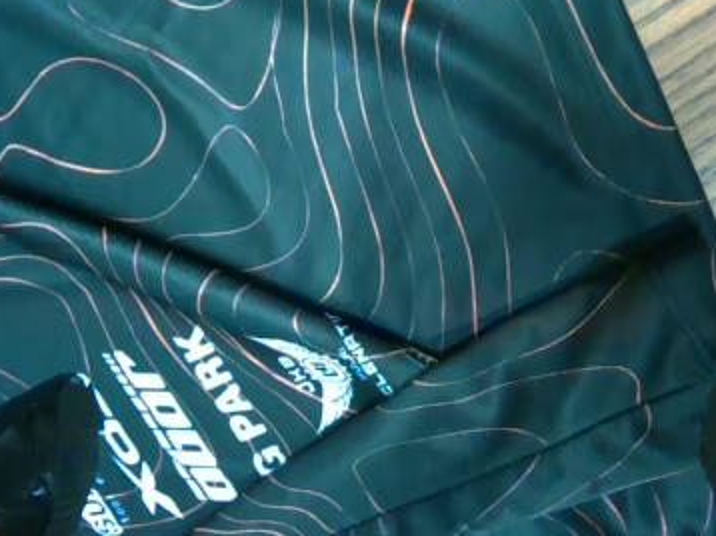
The patterned fabric at [227, 149] is positioned to the gripper's left.
The approach depth from the fingertips to the patterned fabric at [227, 149] is about 13 cm.
